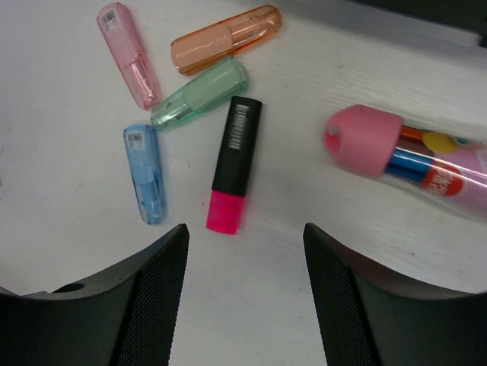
(1) Which of the pink highlighter at 114,19 and the orange highlighter at 195,51 is closer to the fingertips?
1) the orange highlighter
2) the pink highlighter
Solution: 1) the orange highlighter
